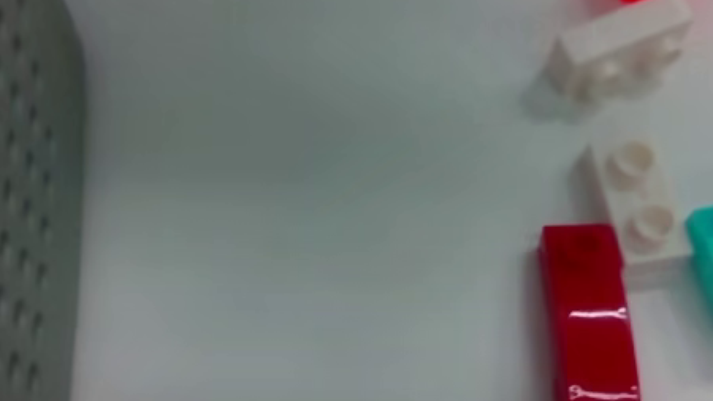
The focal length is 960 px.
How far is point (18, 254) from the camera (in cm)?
17.5
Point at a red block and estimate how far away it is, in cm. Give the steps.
Location: (596, 390)
Endpoints: (553, 340), (630, 332)
Span in the image = √((630 - 553)² + (340 - 332)²) = 77 px
Physical span ≈ 1.6 cm
Distance = focal length · physical span / span in the image = 960 · 1.6 / 77 = 19.9 cm
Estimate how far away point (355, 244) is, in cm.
23.8
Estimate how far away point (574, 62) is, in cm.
23.4
